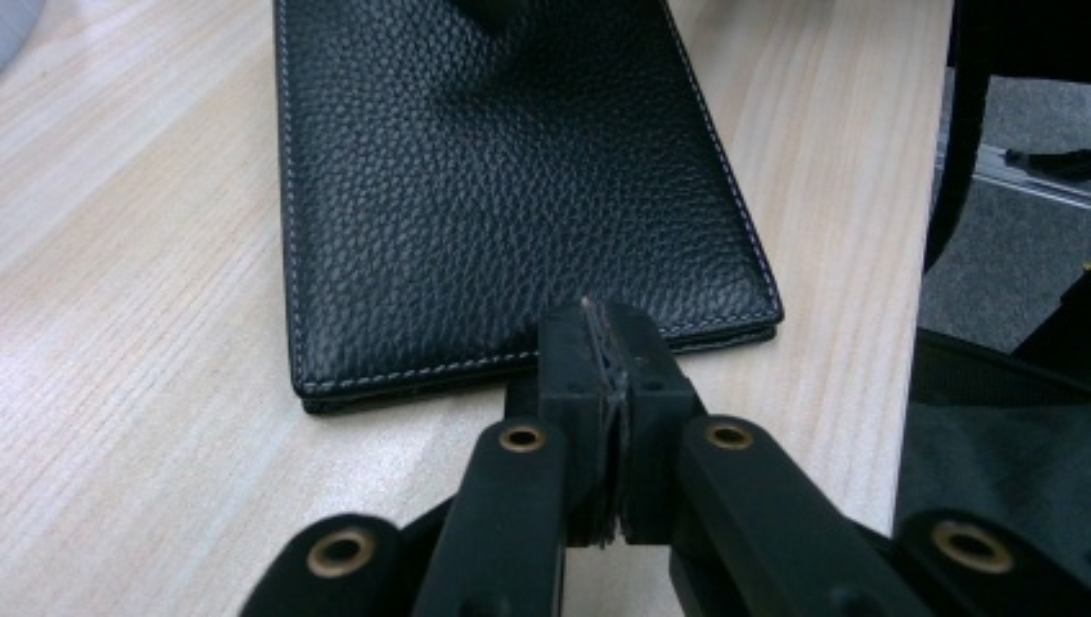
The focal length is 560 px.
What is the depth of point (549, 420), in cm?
7.1
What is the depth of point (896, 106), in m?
0.164
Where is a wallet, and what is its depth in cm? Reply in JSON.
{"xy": [510, 186], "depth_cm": 12.5}
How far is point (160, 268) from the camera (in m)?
0.126
